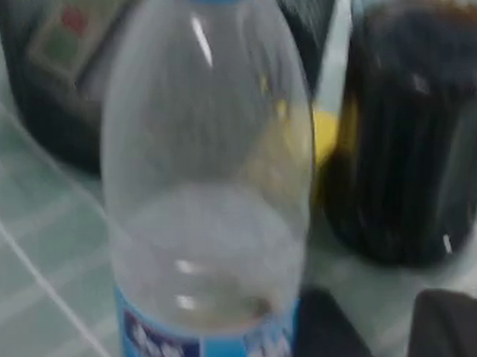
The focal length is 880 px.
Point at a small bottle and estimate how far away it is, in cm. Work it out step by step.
Pixel: (207, 142)
Edges: (104, 191), (309, 191)
Size in the image = 309 − 104 = 205 px
Real size ≈ 6.0 cm
Depth = focal length × real size ÷ size in the image = 880 × 6.0 ÷ 205 = 25.8 cm
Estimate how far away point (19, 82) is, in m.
0.481
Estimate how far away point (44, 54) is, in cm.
45.0
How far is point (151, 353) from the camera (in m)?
0.288
